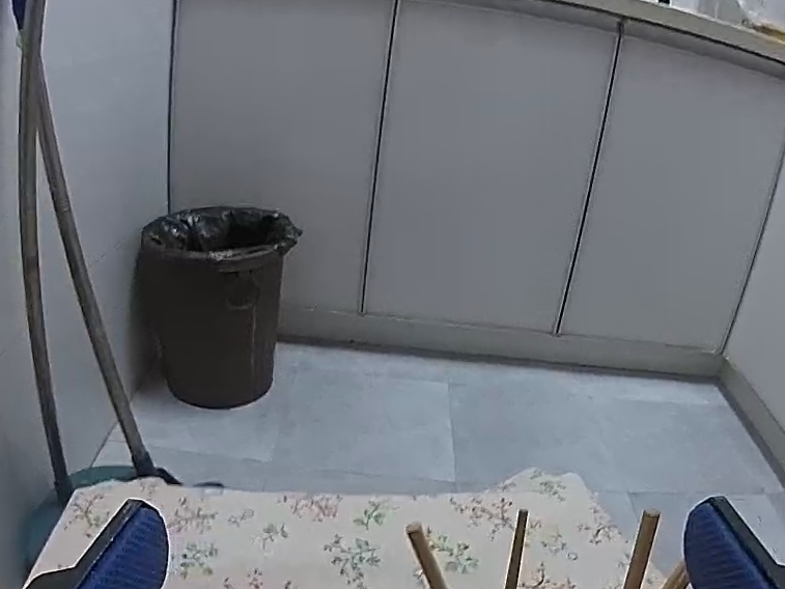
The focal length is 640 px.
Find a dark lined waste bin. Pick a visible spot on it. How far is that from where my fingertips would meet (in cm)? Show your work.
Where the fingertips would meet: pixel (428, 496), depth ≈ 13.1 cm
Dark lined waste bin: pixel (213, 263), depth ≈ 93.5 cm
Forward = object depth − fingertip depth = 93.5 − 13.1 = 80.4 cm
Right of the fingertips ≈ -33.1 cm
Down from the fingertips ≈ -13.5 cm
Distance = √(forward² + right² + down²) = √(80.4² + (-33.1)² + (-13.5)²) = 88.0 cm
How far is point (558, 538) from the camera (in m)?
0.542
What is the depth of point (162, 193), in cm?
110.0
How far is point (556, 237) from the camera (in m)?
1.213
